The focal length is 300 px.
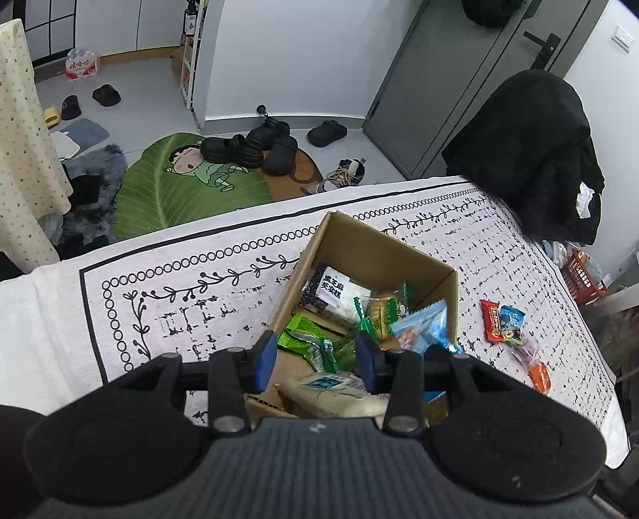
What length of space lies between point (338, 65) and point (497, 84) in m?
0.716

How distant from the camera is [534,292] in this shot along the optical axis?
1.510 ft

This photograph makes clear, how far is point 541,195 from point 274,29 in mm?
1070

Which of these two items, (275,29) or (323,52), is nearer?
(275,29)

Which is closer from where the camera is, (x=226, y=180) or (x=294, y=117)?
(x=226, y=180)

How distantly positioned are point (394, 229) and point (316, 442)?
1.349 ft

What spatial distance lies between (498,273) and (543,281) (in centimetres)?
15.9

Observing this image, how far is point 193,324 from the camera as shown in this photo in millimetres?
278

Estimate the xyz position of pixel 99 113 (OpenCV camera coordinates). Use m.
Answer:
(-1.080, -0.758, 1.033)

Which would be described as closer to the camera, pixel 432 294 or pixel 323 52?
pixel 432 294

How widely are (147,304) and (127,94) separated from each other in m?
1.586

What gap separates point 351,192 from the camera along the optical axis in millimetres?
456

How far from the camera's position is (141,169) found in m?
0.920

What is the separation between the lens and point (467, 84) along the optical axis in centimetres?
96.9

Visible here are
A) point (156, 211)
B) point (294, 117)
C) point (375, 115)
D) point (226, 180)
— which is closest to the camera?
point (156, 211)

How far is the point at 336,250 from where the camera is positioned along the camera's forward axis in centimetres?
32.4

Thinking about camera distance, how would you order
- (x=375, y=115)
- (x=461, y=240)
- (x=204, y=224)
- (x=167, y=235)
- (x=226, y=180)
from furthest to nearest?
(x=375, y=115) > (x=226, y=180) > (x=461, y=240) > (x=204, y=224) > (x=167, y=235)

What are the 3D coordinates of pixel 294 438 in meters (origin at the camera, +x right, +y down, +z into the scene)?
(-0.005, 0.037, 0.056)

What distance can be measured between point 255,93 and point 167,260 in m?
1.093

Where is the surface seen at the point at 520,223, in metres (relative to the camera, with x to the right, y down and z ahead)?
(0.479, -0.100, 0.576)

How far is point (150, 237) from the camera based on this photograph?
304 mm

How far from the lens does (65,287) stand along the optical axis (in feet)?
0.775

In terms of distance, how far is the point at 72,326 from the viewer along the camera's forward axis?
22.0 cm
